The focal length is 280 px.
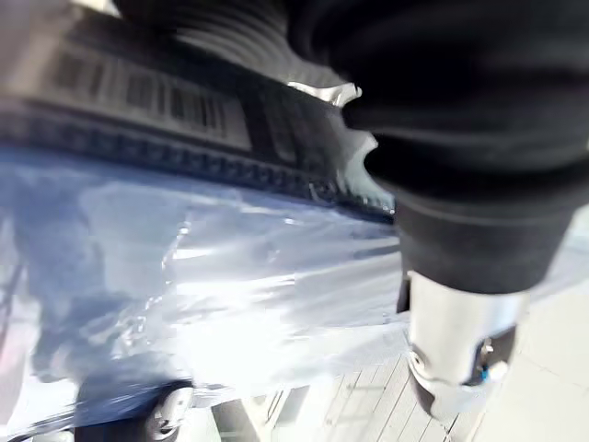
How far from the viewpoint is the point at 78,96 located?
0.070 metres

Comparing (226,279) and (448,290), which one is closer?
(448,290)

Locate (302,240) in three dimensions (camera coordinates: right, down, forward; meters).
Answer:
(0.000, 0.005, 0.113)

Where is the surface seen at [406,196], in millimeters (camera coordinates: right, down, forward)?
(29, -9, 78)

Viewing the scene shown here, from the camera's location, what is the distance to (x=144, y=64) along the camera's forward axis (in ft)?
0.312

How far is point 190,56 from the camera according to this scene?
0.096 metres

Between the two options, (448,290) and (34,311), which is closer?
(448,290)

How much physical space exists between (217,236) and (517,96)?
0.122m

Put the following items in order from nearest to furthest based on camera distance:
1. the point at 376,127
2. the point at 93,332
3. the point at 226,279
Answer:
the point at 376,127 < the point at 226,279 < the point at 93,332

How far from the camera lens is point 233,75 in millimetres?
107

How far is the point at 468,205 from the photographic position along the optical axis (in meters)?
0.070

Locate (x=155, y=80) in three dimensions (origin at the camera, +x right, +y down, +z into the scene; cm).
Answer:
(-5.1, -5.1, 9.6)

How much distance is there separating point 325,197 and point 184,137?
0.048m

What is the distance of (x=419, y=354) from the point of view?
0.469ft

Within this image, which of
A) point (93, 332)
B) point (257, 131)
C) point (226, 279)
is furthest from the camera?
point (93, 332)

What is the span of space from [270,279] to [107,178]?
7.2cm

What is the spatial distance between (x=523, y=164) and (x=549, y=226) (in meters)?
0.063

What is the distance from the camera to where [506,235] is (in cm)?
7.3

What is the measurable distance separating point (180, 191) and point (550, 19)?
132mm

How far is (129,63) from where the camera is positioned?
0.091m

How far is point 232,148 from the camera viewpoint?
0.081 m
